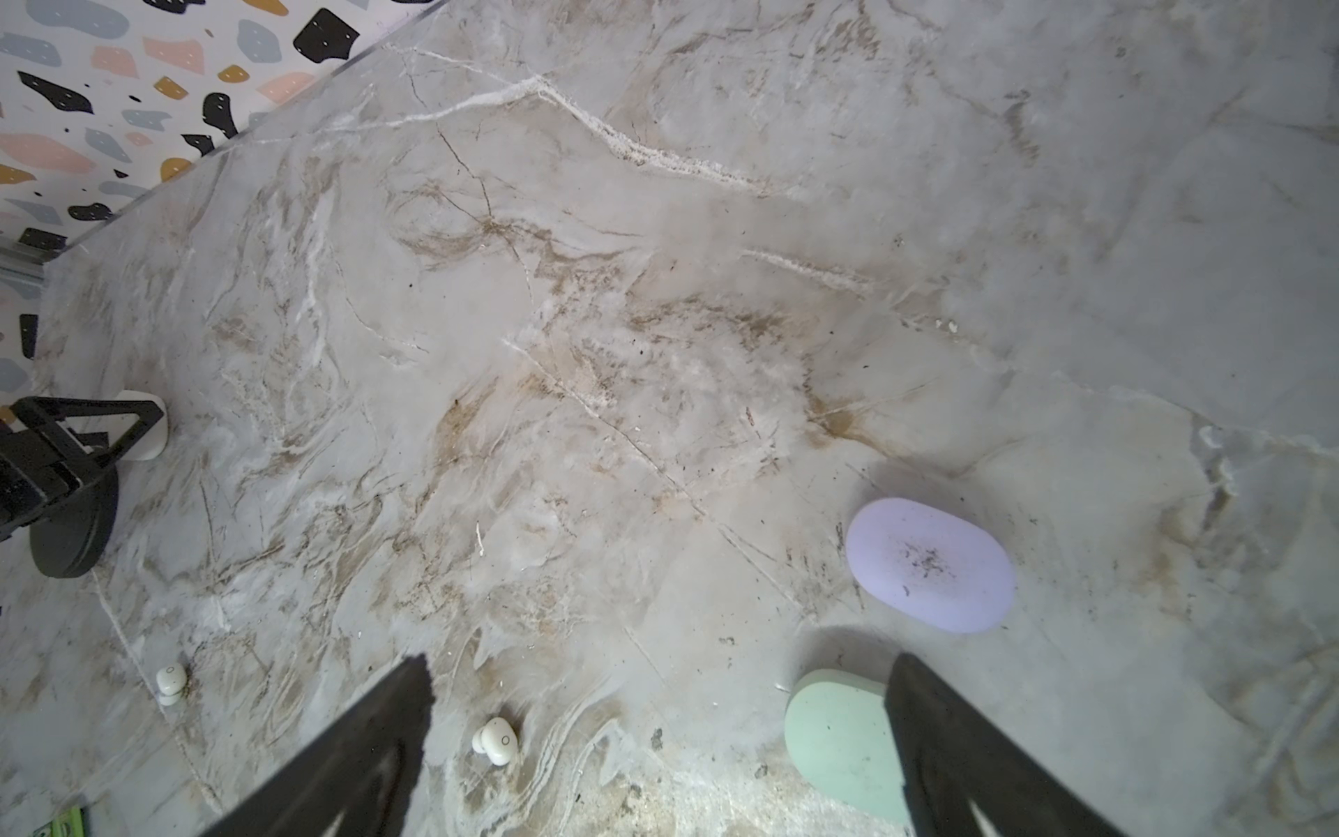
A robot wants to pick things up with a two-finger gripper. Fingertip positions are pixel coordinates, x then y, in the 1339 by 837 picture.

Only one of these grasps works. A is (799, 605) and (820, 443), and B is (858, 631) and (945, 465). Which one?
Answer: B

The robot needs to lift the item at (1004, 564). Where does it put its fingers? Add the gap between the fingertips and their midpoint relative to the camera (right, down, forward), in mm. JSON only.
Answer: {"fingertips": [[893, 631], [942, 485]], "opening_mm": 62, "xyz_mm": [109, 57, 198]}

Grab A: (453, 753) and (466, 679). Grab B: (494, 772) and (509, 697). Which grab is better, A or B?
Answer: B

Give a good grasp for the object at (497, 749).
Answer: [[494, 772], [507, 696]]

